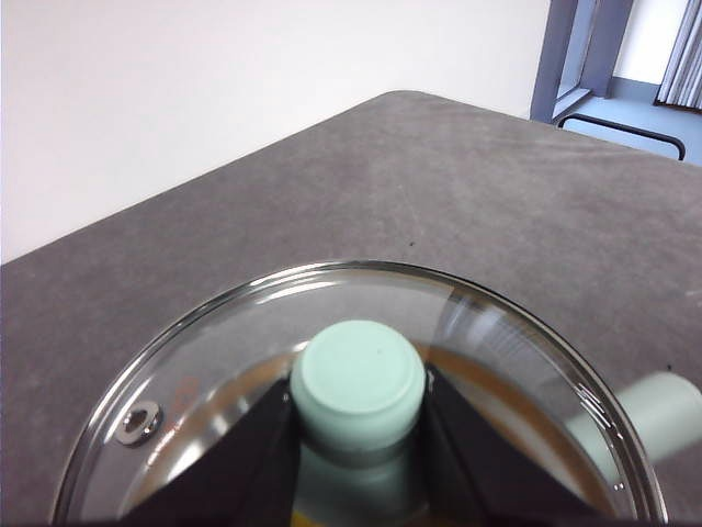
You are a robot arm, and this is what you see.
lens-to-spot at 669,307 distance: 43.1 cm
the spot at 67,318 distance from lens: 42.7 cm
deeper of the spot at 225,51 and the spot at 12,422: The spot at 225,51
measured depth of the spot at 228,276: 46.9 cm
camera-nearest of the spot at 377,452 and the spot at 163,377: The spot at 377,452
